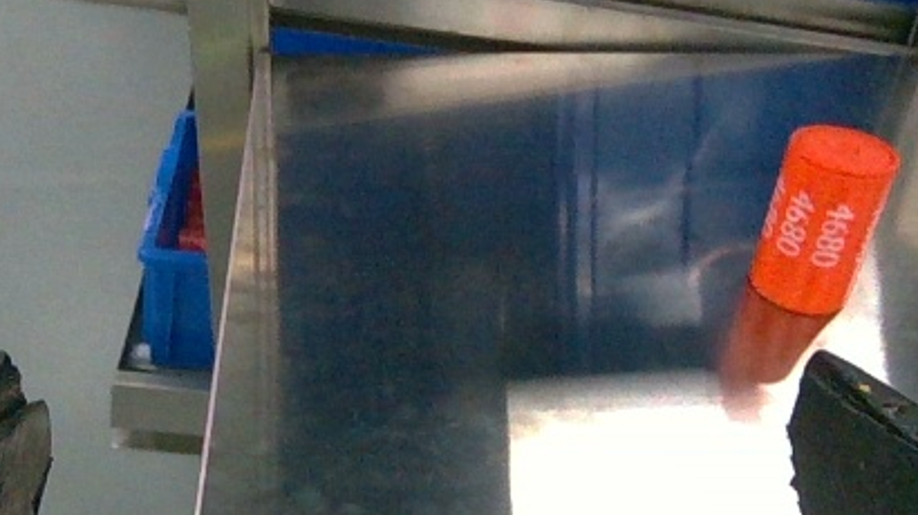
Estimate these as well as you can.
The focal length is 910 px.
> Give me the range from the camera to the capacitor at (822, 220). Tell me briefly.
The camera is 421 mm from the capacitor at (822, 220).
> Measure longest side of the capacitor at (822, 220). Tell me briefly.
around 94 mm
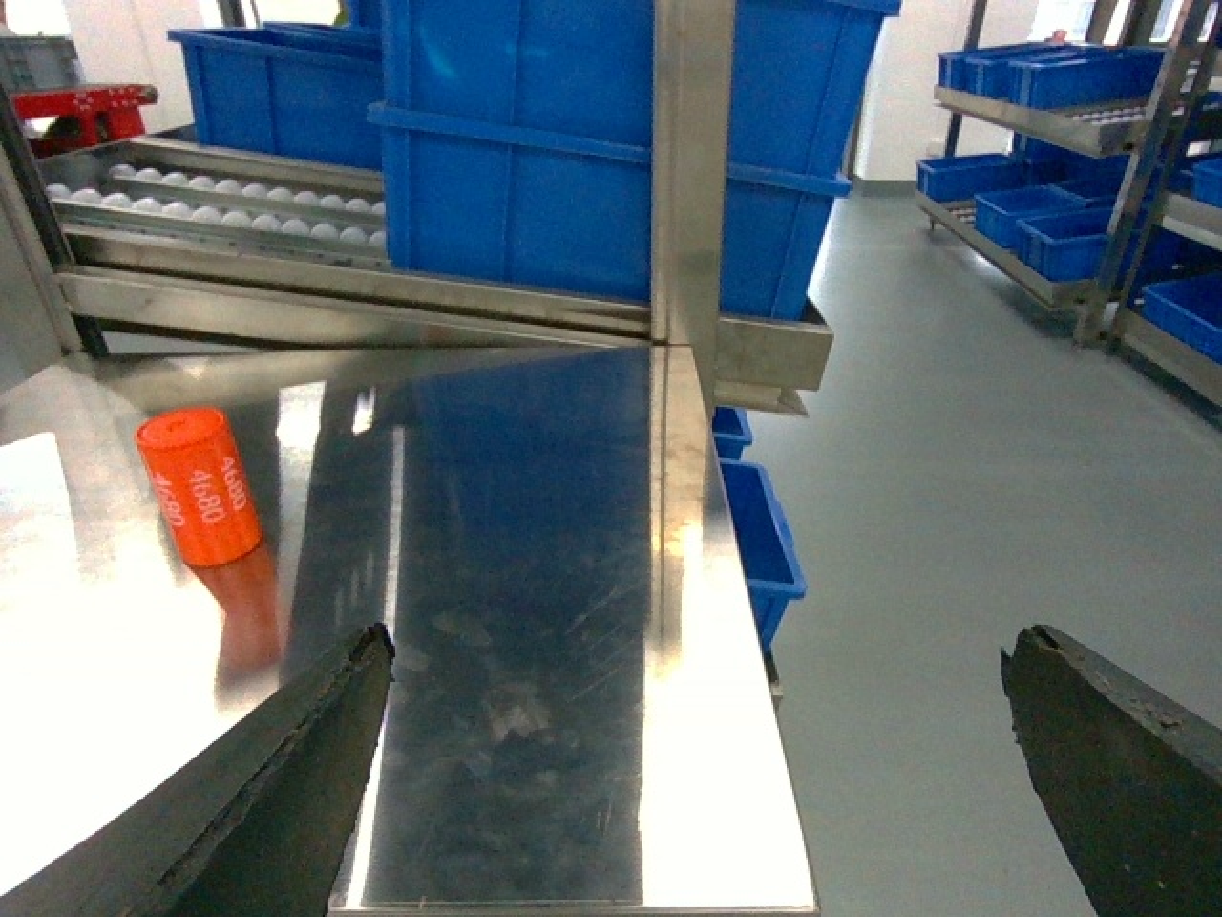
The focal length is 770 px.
> Give me the range from the camera to the capacitor at (197, 486). Tell me briefly.
The camera is 424 mm from the capacitor at (197, 486).
